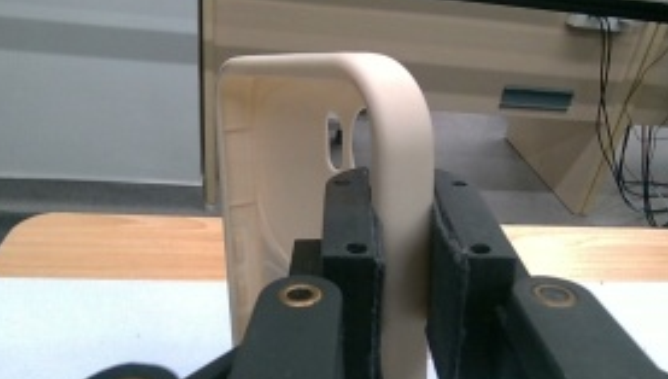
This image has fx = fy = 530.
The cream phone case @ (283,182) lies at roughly 14.3 cm from the camera.
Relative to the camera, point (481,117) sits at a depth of 231.9 cm.
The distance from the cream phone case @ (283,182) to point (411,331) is 6.2 cm.
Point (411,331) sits 9.5 cm from the camera.
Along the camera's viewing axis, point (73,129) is 133.5 cm out.
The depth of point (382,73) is 9.6 cm.
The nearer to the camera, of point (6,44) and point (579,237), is point (579,237).
